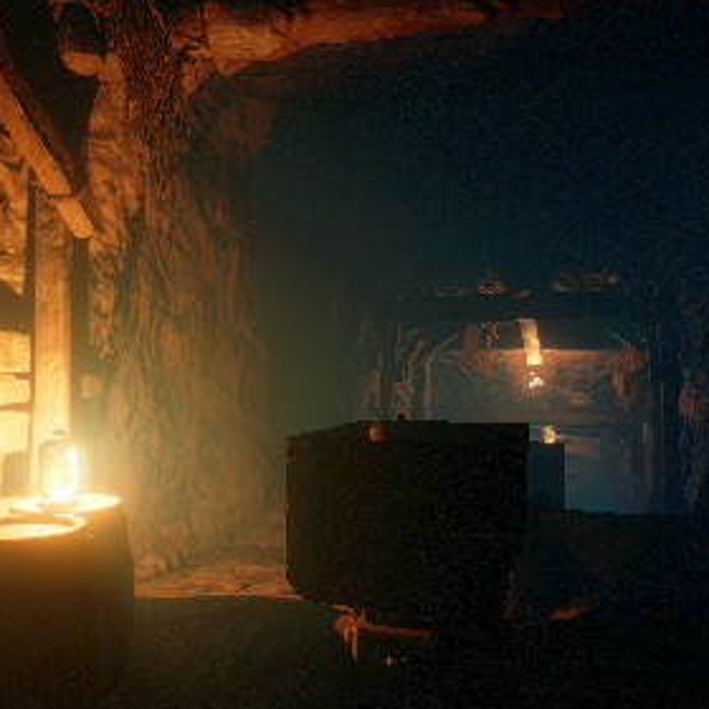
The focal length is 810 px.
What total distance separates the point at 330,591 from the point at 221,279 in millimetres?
4908

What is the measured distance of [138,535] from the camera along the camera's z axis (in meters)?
7.12

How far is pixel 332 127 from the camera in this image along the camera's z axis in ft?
30.8

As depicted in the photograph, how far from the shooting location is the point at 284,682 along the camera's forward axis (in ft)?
15.5

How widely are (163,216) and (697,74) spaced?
16.5 ft

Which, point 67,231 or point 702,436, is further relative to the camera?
point 702,436

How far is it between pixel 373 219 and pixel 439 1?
7864mm

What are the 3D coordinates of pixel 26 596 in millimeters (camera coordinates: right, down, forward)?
(-1468, 1078, 3455)

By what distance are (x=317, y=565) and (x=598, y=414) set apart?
50.8 ft

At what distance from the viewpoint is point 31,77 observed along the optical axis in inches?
183

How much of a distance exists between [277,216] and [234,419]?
316 cm

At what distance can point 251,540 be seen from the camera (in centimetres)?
802

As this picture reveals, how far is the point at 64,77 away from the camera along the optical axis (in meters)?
4.88

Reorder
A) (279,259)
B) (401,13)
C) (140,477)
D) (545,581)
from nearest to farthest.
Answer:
(401,13)
(545,581)
(140,477)
(279,259)

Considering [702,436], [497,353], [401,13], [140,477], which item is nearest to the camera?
[401,13]

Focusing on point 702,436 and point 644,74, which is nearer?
point 644,74

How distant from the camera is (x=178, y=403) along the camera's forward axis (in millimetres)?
7649

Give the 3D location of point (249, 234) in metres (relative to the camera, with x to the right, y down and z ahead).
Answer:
(-1.17, -1.30, 8.77)

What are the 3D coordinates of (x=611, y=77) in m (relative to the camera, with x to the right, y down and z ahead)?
(2.37, -2.59, 7.96)

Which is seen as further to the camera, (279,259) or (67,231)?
(279,259)

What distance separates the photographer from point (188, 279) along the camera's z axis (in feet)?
24.7

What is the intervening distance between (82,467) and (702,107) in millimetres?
7525

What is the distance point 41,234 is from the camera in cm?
487
